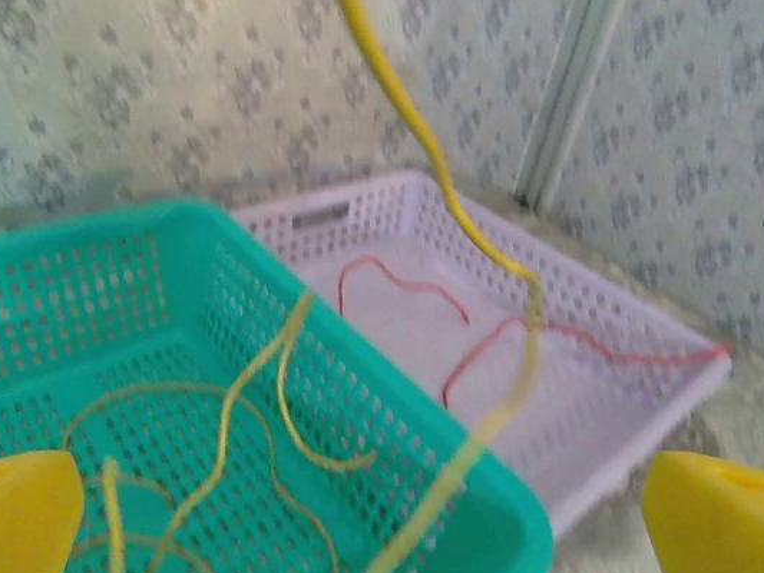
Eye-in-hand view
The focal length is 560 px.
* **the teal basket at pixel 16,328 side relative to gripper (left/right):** left
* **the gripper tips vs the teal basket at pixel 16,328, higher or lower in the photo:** lower
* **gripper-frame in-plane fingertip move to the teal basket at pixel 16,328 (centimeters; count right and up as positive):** [-23.3, -12.6]
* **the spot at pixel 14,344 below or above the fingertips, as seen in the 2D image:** above
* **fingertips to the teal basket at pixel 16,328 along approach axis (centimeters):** 25.5
